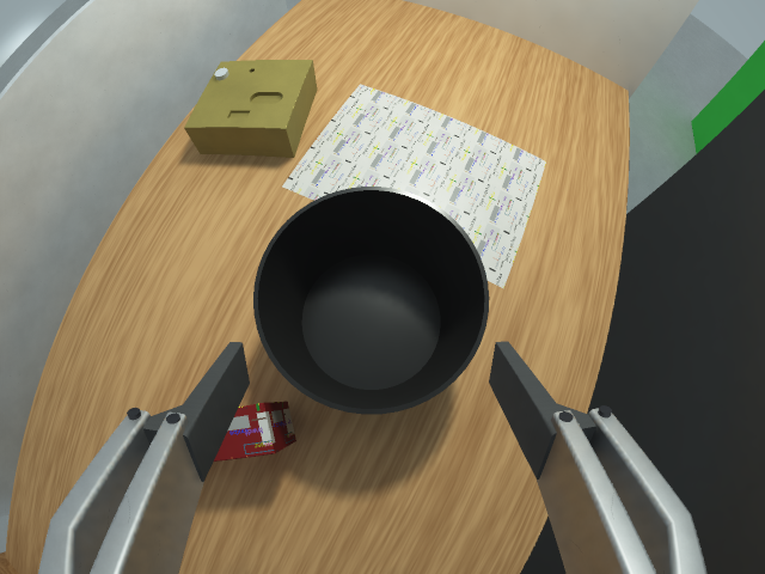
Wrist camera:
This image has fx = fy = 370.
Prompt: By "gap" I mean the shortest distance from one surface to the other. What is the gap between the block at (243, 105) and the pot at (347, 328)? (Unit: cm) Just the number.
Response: 14.7

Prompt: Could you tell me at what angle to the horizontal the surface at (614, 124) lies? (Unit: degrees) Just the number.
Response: 0

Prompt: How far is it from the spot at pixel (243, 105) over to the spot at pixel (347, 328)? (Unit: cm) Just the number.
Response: 30.9

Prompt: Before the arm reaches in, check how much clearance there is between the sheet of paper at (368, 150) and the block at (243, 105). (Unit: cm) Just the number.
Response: 1.0

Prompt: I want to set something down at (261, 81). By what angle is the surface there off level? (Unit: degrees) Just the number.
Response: 0

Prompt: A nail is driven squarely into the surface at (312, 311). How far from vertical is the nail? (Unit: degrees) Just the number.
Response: 0

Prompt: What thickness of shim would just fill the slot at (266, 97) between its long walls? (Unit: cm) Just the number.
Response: 2.2

